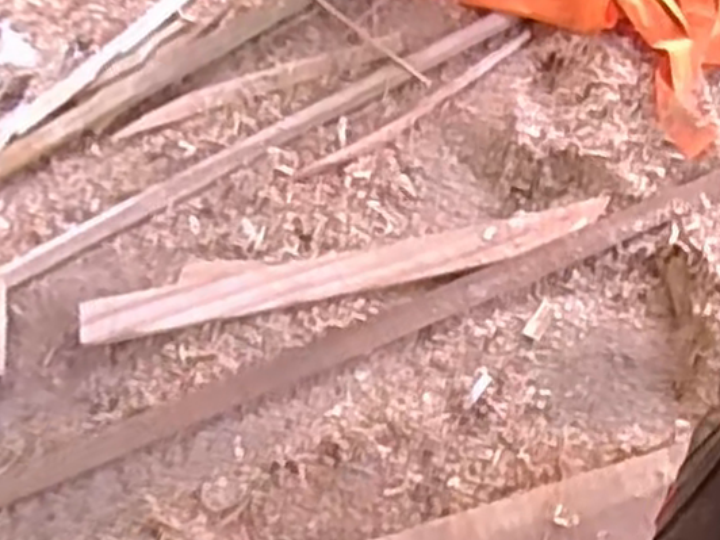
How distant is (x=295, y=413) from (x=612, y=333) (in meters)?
0.252

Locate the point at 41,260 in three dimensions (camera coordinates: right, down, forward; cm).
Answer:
(-24.5, -0.9, 93.2)

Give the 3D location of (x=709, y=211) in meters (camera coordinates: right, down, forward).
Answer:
(0.285, -0.048, 0.776)

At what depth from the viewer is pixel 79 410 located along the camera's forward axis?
86.6cm

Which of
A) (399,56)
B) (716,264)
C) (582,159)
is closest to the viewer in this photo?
(716,264)

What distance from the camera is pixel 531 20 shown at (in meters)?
0.905

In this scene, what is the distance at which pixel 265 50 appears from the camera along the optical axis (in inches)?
37.64

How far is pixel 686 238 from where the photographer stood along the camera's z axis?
769mm

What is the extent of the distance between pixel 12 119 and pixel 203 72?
16.9 centimetres

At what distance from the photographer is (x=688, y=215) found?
780mm

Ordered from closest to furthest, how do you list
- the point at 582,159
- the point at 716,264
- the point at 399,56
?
the point at 716,264, the point at 582,159, the point at 399,56

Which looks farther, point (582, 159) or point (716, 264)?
point (582, 159)

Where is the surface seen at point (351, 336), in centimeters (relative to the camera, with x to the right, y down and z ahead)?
(0.0, 5.2, 82.8)

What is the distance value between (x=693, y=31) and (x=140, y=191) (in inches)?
19.69

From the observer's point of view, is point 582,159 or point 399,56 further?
point 399,56

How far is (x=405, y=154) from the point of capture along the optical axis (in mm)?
893

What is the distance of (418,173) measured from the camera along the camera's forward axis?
88.4cm

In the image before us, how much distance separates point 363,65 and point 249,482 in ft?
1.232

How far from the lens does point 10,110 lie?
1004mm

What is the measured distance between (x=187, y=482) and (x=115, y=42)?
16.49 inches

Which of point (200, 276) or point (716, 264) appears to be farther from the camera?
point (200, 276)

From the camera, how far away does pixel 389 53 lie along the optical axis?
3.033ft

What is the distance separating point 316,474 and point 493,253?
21.6 centimetres
